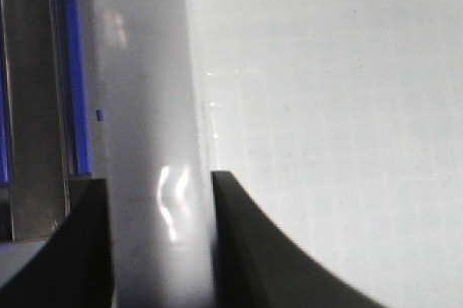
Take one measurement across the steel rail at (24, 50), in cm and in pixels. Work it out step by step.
Physical span ≈ 3.3 cm
Opposite edges: (3, 52), (54, 49)
Span in pixels = √((54 − 3)² + (52 − 49)²) = 51 px
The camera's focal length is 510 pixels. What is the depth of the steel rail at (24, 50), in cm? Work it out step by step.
Depth = focal length × physical span ÷ span in pixels = 510 × 3.3 ÷ 51 = 33.0 cm
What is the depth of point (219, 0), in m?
0.325
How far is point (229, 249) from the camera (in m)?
0.096
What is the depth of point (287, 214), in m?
0.322
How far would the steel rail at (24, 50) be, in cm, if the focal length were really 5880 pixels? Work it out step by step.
Depth = focal length × physical span ÷ span in pixels = 5880 × 3.3 ÷ 51 = 380.5 cm
